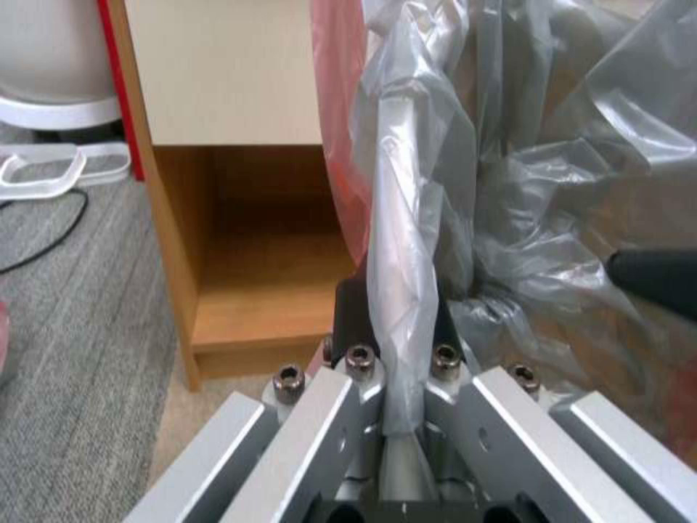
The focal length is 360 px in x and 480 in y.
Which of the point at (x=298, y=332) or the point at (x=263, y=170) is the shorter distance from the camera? the point at (x=298, y=332)
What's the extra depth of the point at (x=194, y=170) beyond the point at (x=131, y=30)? 0.217 m
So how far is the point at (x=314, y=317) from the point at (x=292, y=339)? 0.042 m
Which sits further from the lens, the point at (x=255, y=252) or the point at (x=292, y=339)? the point at (x=255, y=252)
